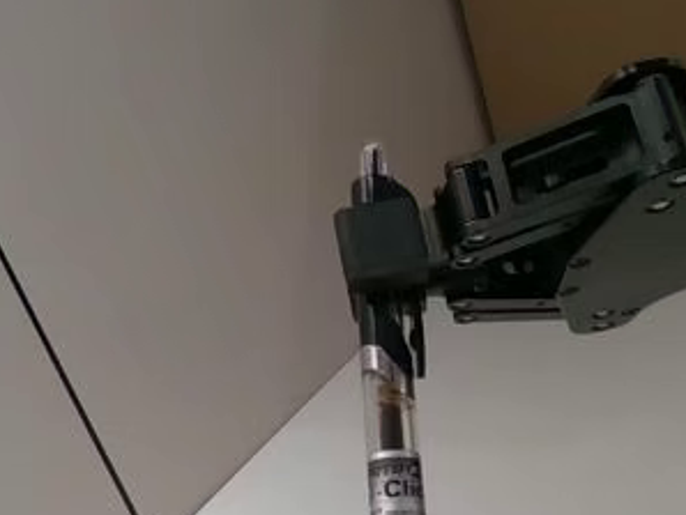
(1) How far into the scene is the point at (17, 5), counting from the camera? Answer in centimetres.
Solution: Around 54.6 centimetres
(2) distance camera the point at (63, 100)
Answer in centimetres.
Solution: Around 56.7 centimetres
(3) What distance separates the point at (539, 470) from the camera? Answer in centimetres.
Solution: Around 55.2 centimetres
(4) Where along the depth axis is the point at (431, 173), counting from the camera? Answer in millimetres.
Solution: Around 900 millimetres
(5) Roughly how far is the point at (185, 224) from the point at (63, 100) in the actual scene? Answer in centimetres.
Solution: Around 11.9 centimetres
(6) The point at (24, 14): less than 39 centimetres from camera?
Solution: No
